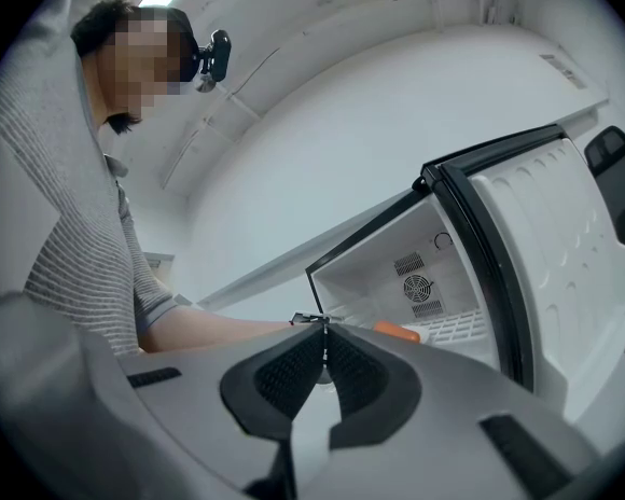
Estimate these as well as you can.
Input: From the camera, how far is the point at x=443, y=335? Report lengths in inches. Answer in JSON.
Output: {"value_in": 9.5}
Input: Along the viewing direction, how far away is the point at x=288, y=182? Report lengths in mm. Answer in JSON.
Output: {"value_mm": 1168}
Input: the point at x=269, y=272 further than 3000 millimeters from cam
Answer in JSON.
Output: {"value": false}
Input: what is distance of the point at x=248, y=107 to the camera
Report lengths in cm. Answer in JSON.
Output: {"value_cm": 136.3}
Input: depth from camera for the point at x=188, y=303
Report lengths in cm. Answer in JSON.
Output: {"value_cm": 176.1}
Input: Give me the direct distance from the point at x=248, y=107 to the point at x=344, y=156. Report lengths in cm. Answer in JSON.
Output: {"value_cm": 136.3}
